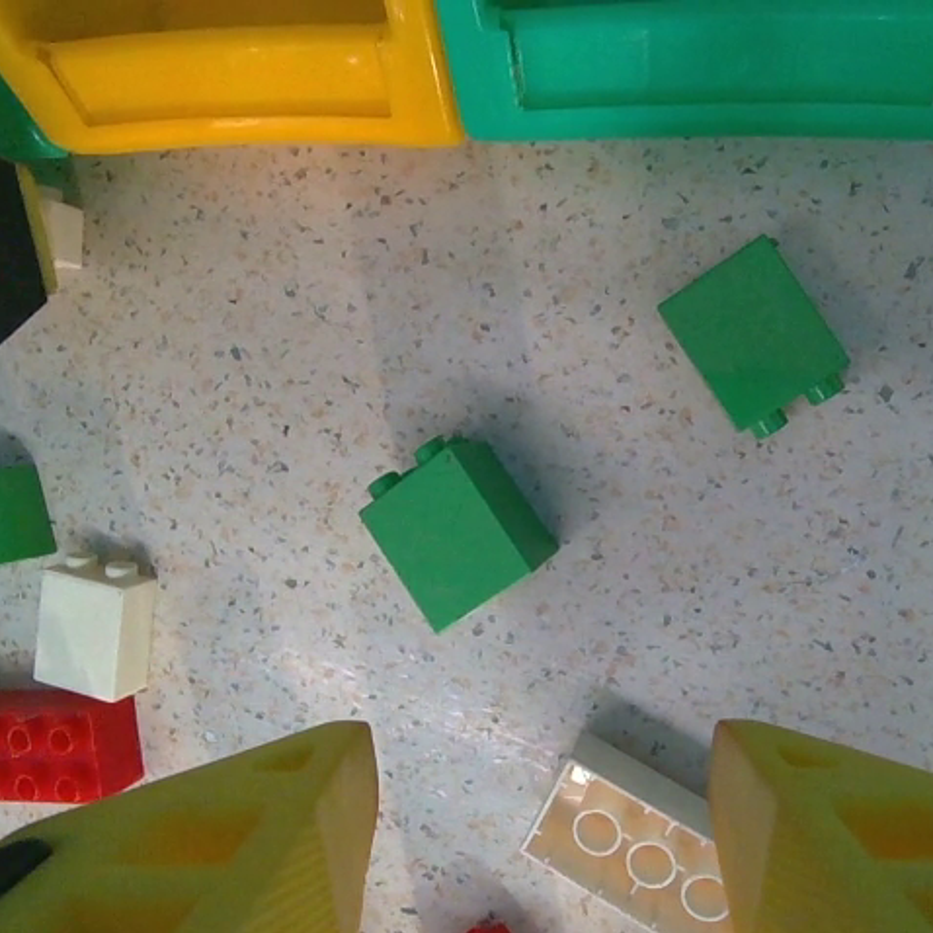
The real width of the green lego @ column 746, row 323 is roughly 1.2 inches.
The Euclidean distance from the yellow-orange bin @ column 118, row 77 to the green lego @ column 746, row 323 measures 6.7 inches.
